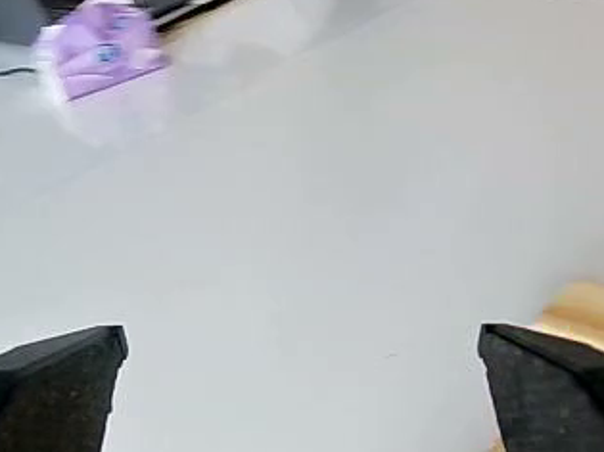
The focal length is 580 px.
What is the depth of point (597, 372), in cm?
7.0
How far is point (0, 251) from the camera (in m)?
0.42
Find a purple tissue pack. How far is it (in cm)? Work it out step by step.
Position in the image: (106, 45)
Edges: (38, 65), (152, 21)
Span in the image = sqrt((152 - 38)**2 + (65 - 21)**2) = 122 px
Physical span ~ 12.9 cm
Depth = focal length * physical span / span in the image = 580 * 12.9 / 122 = 61.3 cm
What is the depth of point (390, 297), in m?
0.31
